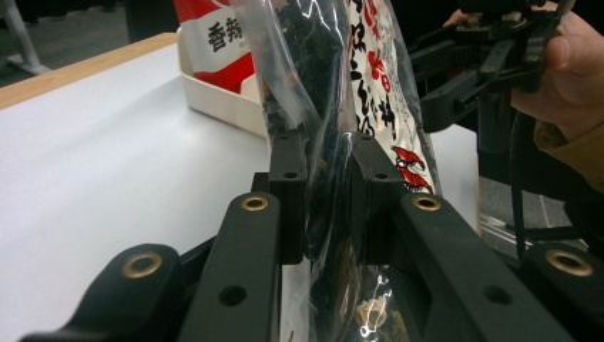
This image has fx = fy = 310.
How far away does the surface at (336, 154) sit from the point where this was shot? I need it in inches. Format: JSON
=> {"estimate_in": 4.4}
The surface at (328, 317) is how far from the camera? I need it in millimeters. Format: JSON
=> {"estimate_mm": 104}
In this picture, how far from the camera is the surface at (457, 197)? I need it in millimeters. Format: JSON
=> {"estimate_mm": 360}
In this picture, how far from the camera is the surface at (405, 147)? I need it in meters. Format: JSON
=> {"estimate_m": 0.149}
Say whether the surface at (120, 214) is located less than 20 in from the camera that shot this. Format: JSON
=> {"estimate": true}
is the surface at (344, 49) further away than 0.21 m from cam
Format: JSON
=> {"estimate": false}
